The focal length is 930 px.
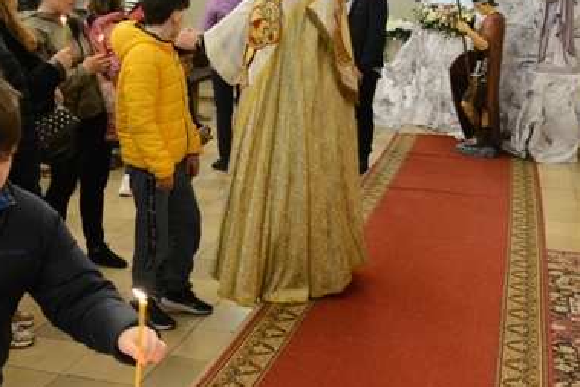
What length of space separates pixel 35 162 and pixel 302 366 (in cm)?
144

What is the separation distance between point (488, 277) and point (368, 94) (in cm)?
257

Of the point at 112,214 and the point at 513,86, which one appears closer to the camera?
the point at 112,214

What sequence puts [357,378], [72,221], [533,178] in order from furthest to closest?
[533,178] > [72,221] > [357,378]

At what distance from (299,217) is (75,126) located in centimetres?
118

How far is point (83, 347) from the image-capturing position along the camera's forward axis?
407 cm

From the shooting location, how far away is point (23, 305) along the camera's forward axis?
15.0ft

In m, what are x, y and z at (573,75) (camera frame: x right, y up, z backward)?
(2.68, 1.12, -9.32)

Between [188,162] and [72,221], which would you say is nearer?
[188,162]

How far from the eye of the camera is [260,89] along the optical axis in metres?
4.57

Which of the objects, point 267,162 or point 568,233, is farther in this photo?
point 568,233

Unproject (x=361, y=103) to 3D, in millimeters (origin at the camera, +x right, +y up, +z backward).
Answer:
(563, 719, -7593)

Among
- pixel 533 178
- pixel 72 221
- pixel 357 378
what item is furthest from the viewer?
pixel 533 178

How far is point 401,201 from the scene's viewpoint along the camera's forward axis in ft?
23.7

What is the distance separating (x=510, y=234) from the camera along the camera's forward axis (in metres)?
6.41

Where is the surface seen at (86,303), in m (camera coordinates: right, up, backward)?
(-0.43, -0.24, -1.95)

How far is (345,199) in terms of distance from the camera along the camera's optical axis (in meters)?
4.85

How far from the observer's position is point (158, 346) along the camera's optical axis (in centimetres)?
174

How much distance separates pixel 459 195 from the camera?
7532 millimetres

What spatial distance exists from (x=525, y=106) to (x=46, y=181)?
4755mm

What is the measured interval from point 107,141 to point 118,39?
1.23 meters

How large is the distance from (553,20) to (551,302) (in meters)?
4.98

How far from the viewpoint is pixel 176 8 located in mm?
4071
